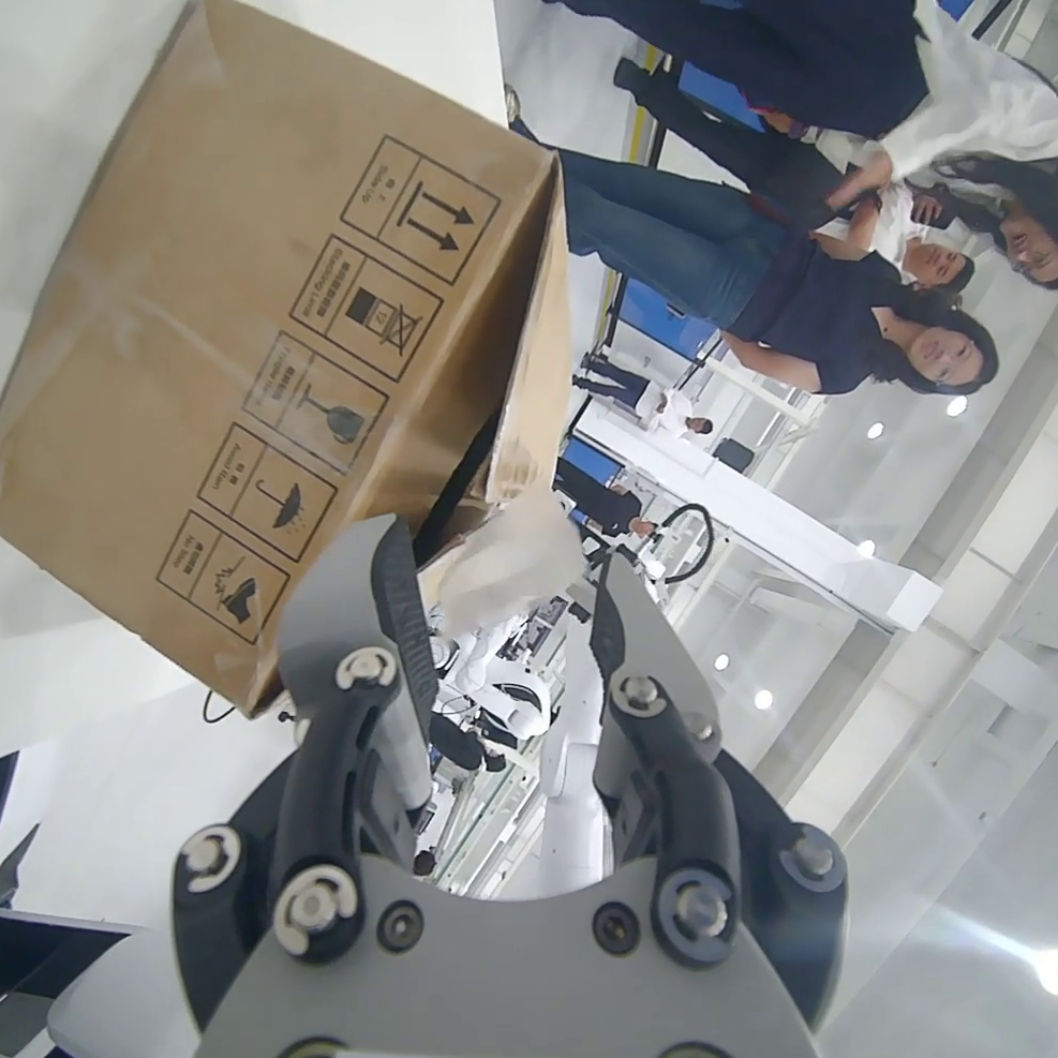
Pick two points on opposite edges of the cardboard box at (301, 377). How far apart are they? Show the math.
Physical size ≈ 23.3 cm
Edges: (166, 656), (439, 95)
Size in pixels = √((439 - 166)² + (656 - 95)²) = 624 px
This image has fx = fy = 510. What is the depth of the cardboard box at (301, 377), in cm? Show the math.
Depth = focal length · physical size / size in pixels = 510 · 23.3 / 624 = 19.0 cm
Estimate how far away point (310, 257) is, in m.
0.180
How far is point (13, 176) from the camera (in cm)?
16.3
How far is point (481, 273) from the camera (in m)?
0.173
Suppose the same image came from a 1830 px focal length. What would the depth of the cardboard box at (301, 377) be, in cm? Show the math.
Depth = focal length · physical size / size in pixels = 1830 · 23.3 / 624 = 68.3 cm
